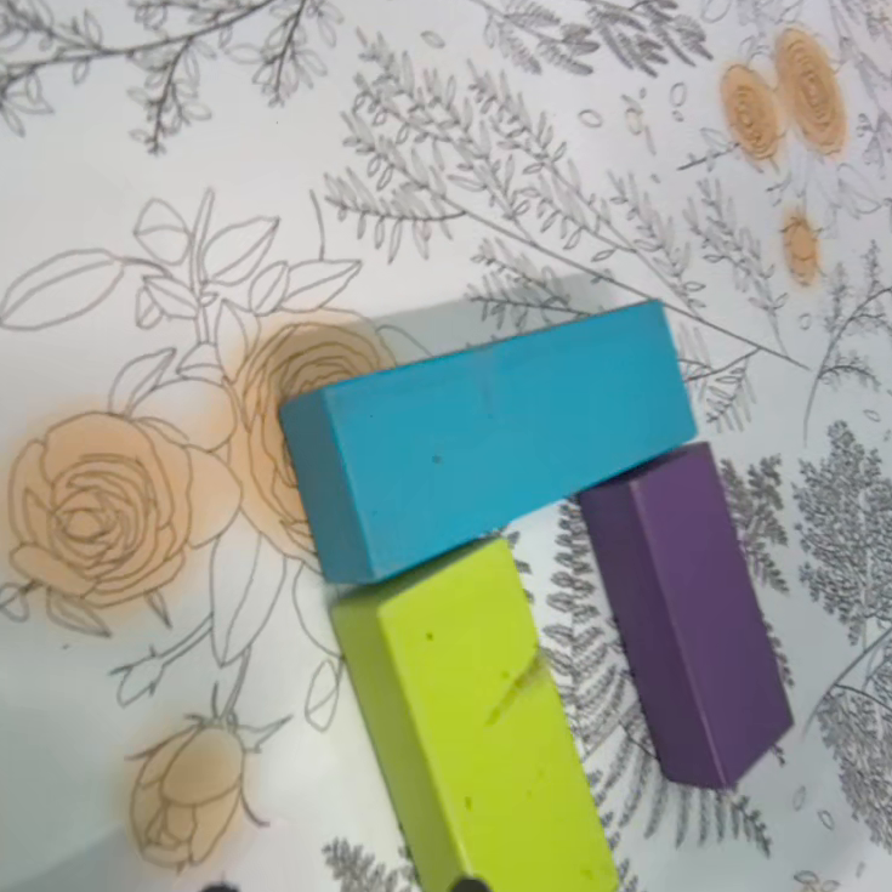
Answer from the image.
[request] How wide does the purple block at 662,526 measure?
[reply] 3.0 cm.
